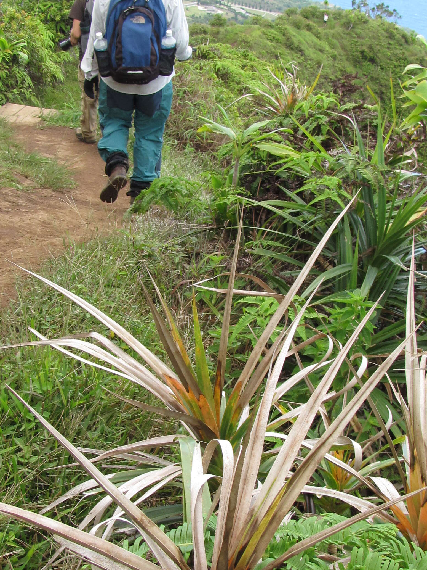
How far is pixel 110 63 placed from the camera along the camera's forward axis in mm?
4091

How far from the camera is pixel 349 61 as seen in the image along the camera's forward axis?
23.2 m

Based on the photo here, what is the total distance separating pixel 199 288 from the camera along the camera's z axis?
3003mm

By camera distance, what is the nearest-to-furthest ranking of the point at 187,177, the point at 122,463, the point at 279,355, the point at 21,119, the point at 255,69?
the point at 279,355 < the point at 122,463 < the point at 187,177 < the point at 21,119 < the point at 255,69

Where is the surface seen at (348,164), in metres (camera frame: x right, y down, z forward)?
(0.68, -0.60, 3.11)

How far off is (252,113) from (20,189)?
3.05 meters

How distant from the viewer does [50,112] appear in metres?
7.66

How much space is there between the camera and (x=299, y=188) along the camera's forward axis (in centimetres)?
360

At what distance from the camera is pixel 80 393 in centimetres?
233

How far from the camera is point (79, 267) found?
10.4 feet

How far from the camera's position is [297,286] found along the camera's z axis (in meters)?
1.79

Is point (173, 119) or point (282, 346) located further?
point (173, 119)

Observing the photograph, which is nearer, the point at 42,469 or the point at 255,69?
the point at 42,469

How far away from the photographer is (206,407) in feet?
6.17

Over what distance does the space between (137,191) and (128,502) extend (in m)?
3.72

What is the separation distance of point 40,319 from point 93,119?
4.60 meters

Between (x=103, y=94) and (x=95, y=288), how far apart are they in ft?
6.86

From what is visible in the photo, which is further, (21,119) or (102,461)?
(21,119)

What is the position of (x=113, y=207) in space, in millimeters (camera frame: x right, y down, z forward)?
(-799, -618, 4832)

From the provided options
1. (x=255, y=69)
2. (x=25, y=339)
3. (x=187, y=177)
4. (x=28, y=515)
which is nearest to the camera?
(x=28, y=515)

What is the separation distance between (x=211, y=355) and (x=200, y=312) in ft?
1.56

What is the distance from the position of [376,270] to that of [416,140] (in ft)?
5.56

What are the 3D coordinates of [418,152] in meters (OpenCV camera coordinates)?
(1.77, -1.15, 5.40)
